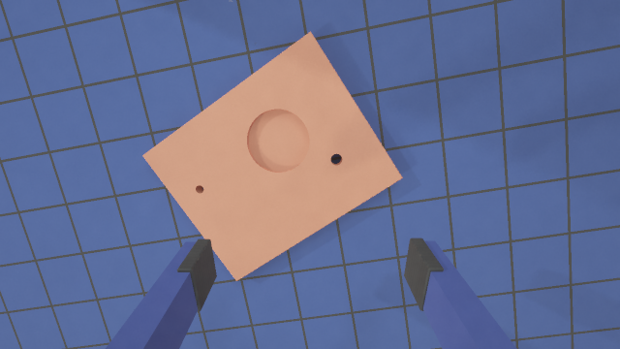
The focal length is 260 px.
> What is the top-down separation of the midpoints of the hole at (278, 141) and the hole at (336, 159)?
1.6 inches.
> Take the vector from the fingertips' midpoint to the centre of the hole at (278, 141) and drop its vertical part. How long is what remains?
2.4 inches.
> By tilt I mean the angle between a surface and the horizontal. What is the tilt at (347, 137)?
0 deg.
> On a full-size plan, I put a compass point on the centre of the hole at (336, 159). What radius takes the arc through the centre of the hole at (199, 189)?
3.7 inches.
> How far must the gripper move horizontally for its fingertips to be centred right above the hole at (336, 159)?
1.8 inches.
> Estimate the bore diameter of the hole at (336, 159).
0.3 inches.
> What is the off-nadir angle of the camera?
9 deg.
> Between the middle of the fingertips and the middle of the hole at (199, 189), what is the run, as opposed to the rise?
3.2 inches.
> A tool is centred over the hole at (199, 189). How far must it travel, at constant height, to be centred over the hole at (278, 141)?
2.5 inches.
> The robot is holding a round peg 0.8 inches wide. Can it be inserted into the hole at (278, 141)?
Yes.
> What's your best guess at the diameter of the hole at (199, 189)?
0.2 inches.
